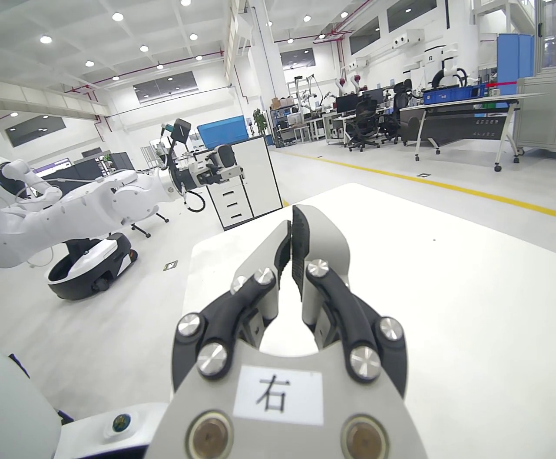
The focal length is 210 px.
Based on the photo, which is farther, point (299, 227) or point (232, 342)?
point (299, 227)

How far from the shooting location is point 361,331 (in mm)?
64

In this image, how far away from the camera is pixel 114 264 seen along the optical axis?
203.7 centimetres

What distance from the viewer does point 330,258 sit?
0.10 m

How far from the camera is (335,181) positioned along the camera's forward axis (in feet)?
9.89

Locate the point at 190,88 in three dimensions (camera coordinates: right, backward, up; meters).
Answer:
(-2.687, -6.051, 3.859)

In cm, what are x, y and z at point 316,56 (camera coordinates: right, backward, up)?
(109.9, -605.6, 479.8)

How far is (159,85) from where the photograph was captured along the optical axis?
231.36 inches

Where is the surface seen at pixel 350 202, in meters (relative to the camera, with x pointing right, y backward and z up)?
(0.211, -0.613, 0.043)

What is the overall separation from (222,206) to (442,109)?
2.98 m

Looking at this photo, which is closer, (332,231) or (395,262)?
(332,231)

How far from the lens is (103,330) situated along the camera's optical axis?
145.9 centimetres

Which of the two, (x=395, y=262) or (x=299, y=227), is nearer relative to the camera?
(x=299, y=227)

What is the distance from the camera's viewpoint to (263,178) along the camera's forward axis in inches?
90.16

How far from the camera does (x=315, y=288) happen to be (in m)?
0.08

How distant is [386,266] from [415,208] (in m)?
0.22

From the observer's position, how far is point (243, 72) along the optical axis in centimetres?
598.7

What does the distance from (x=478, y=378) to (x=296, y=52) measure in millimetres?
7691

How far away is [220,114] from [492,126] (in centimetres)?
633.6

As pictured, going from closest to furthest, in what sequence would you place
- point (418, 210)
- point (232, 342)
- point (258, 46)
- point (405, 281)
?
point (232, 342) → point (405, 281) → point (418, 210) → point (258, 46)

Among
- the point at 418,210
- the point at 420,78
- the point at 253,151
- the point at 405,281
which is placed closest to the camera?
the point at 405,281

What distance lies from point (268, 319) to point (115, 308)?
224.8 cm

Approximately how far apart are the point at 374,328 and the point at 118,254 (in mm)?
2677
